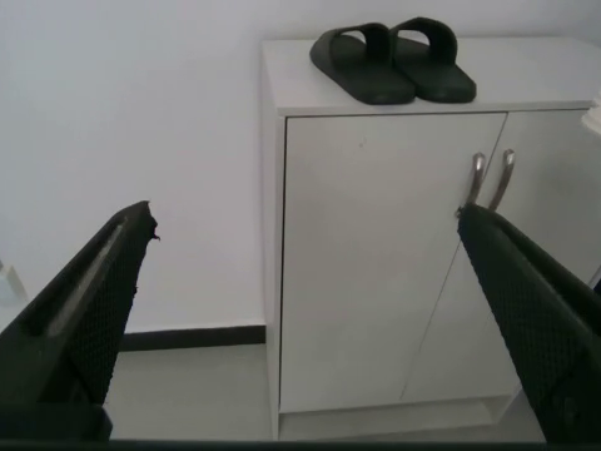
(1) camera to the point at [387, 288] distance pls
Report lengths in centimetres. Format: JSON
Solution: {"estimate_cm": 54.7}
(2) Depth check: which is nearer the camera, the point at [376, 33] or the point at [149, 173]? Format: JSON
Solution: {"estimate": "point at [376, 33]"}
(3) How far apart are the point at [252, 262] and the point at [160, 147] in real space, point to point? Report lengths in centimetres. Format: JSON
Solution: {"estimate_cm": 29.7}
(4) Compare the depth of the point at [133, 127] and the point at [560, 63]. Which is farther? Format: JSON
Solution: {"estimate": "point at [133, 127]"}
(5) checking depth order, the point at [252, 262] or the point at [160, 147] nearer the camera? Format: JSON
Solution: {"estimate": "point at [160, 147]"}
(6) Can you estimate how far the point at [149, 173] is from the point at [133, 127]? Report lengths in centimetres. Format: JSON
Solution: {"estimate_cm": 8.3}
